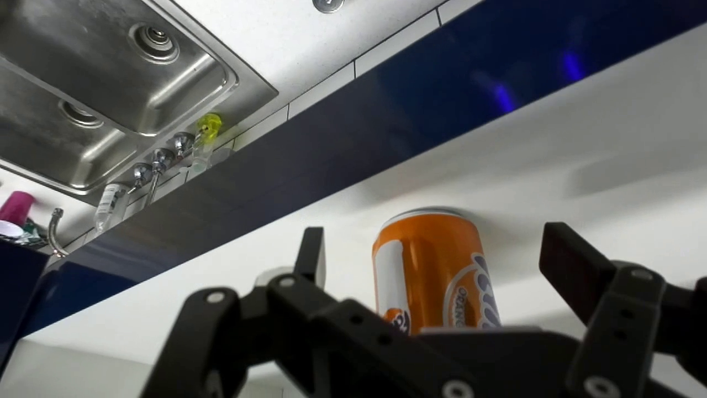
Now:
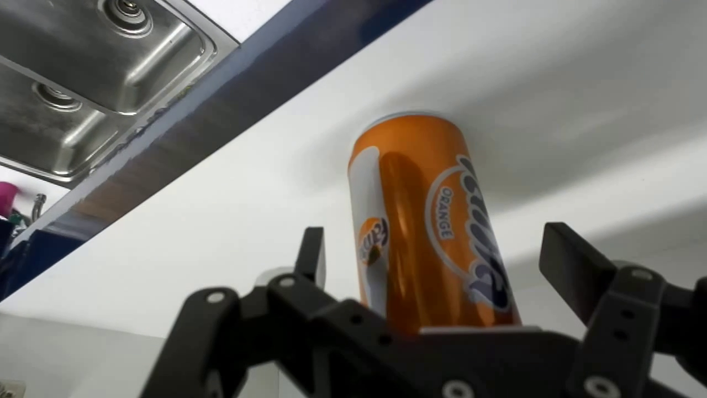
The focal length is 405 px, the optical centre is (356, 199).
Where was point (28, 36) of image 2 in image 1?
[60, 57]
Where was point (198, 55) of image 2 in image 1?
[220, 85]
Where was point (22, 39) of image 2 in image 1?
[54, 60]
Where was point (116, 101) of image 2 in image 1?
[138, 123]
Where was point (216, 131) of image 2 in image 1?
[256, 207]
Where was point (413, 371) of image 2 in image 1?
on the gripper
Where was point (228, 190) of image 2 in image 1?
[261, 255]
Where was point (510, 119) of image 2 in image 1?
[519, 212]
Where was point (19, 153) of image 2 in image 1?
[38, 165]
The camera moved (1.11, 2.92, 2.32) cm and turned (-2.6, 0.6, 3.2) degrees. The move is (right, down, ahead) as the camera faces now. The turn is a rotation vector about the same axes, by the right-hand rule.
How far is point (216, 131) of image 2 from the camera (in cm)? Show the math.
Match in image 1: (256, 207)
Lens distortion: small
Corrected for the turn = (256, 207) rotated by (2.6, -0.6, -3.2) degrees = (252, 194)
Disparity in y = 194 - 131 = 63 px
Pixels from centre = 194 - 199 = -5 px
Depth = (focal length * move down - pixels from centre * move ahead) / disparity = (405 * 2.92 - (-5) * 2.32) / 63 = (1182.6 - (-11.6)) / 63 = 1194.2 / 63 = 19.0 cm
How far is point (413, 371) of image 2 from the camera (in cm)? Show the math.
Match in image 1: it moves with the camera, so can't triangulate
Depth ≈ 7.5 cm
